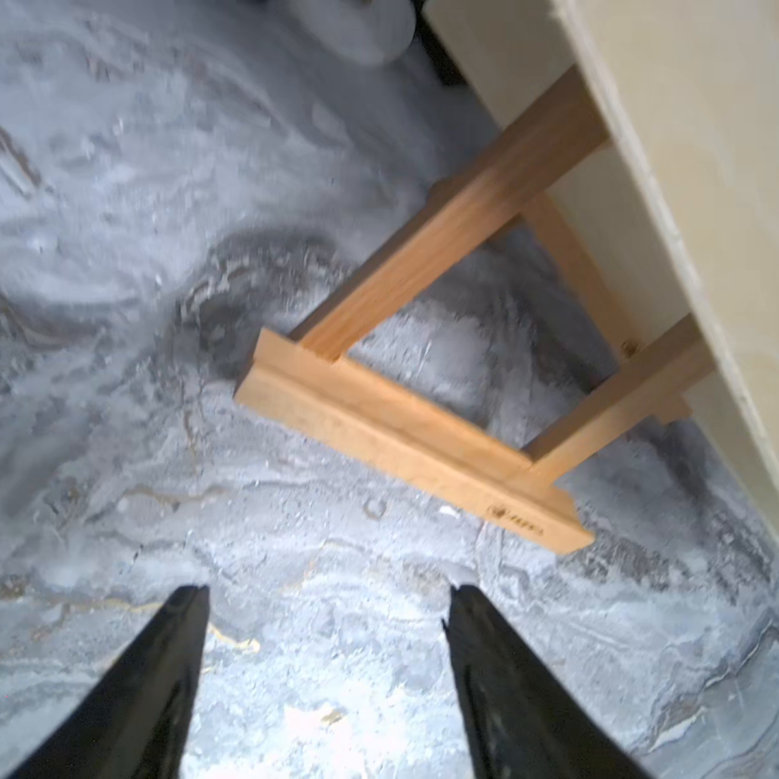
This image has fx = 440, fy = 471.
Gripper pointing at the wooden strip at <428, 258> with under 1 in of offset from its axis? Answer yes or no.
no
